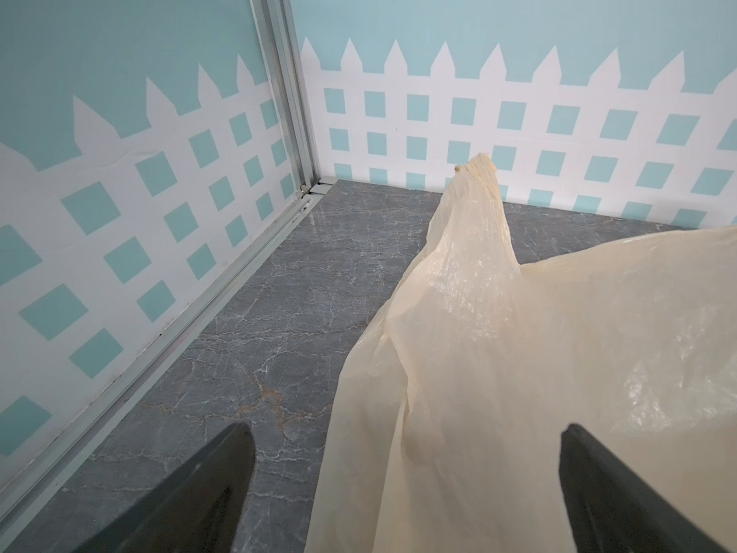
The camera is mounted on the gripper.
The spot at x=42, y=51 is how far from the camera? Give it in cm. 22.2 centimeters
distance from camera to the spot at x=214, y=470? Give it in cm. 8.3 centimeters
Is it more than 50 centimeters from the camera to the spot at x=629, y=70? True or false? False
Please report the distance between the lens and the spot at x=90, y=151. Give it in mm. 256 millimeters
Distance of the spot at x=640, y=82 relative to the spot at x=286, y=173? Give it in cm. 45.8 centimeters
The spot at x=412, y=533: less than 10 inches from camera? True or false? True
